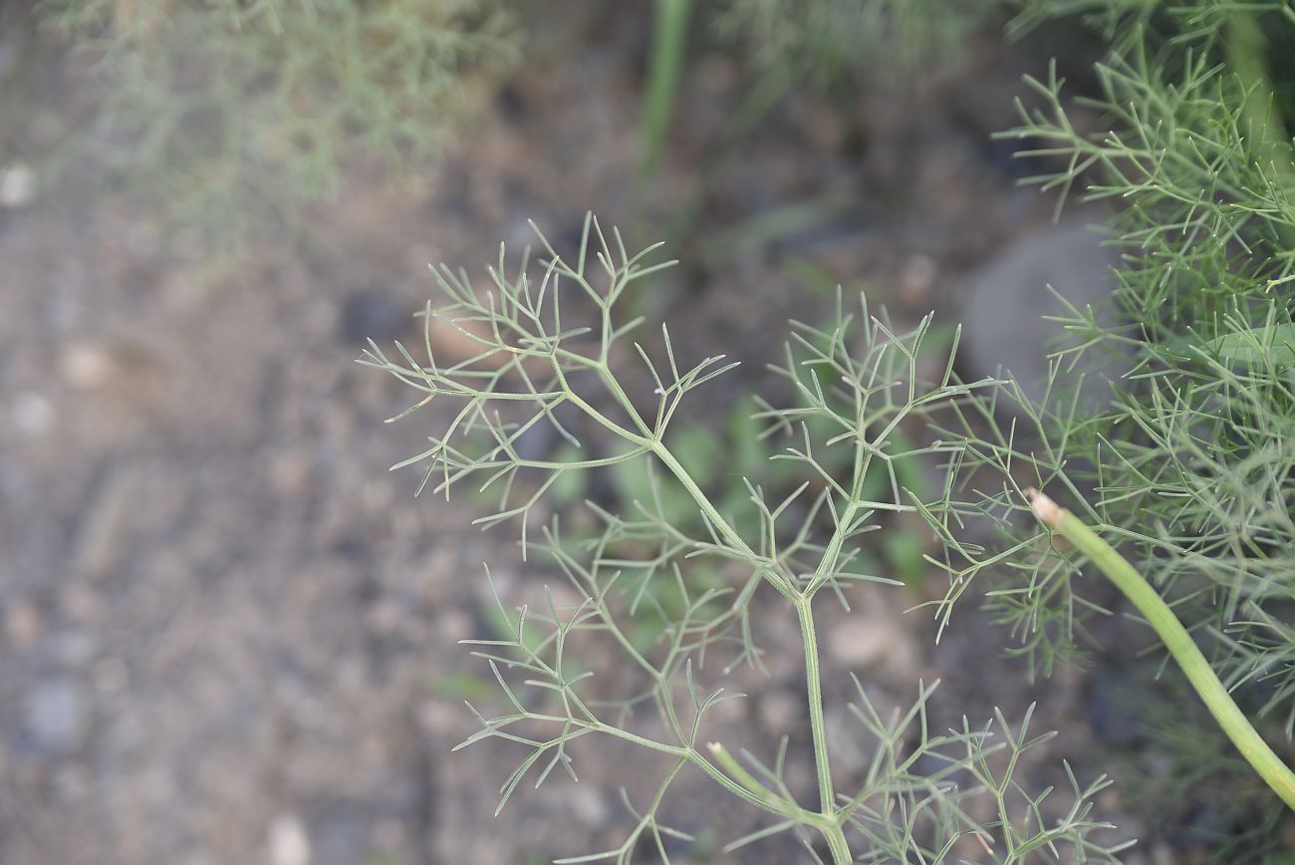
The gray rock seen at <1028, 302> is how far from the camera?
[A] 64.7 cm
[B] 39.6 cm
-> B
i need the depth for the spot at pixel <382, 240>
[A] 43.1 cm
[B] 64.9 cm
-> A
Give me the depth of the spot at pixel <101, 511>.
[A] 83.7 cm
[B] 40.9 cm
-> B
